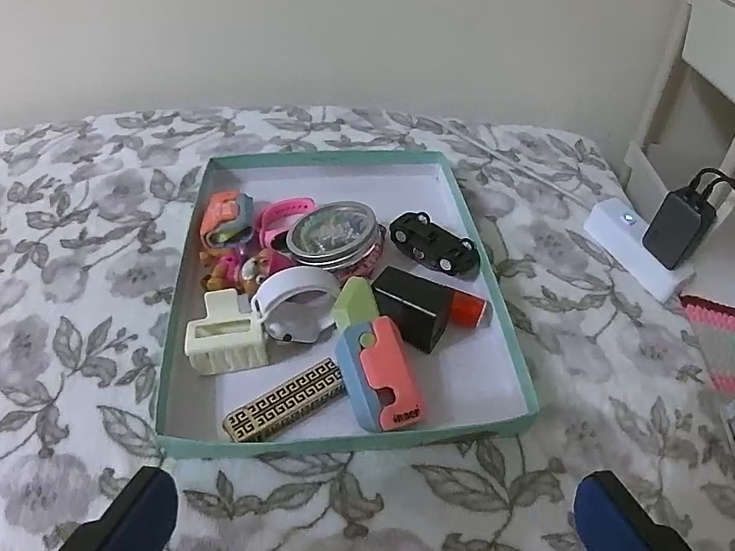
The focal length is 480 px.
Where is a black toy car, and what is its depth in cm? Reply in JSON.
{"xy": [433, 241], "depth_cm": 37.5}
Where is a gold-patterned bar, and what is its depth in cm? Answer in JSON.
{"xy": [286, 401], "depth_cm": 28.7}
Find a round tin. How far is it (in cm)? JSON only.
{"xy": [336, 236], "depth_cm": 35.3}
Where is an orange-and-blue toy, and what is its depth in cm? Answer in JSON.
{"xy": [386, 382], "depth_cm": 28.7}
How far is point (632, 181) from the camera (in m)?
0.600
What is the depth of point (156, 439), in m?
0.255
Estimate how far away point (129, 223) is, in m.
0.408
